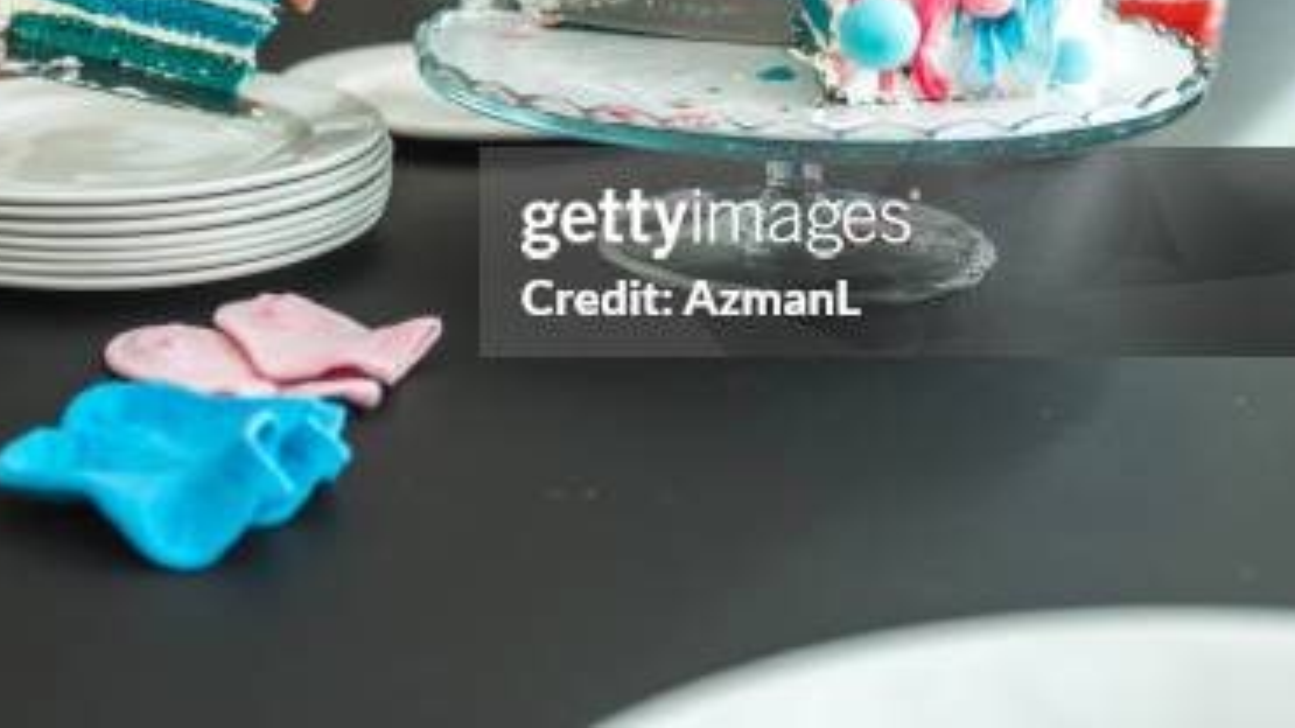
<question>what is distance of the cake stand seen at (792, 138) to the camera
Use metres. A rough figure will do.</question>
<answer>Close to 1.20 m.</answer>
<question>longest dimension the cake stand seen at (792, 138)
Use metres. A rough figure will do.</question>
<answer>around 0.28 m</answer>
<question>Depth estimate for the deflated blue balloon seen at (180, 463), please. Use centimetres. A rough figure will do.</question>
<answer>About 105 cm.</answer>
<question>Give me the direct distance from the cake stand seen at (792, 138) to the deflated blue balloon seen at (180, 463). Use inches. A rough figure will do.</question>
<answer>Close to 11 in.</answer>
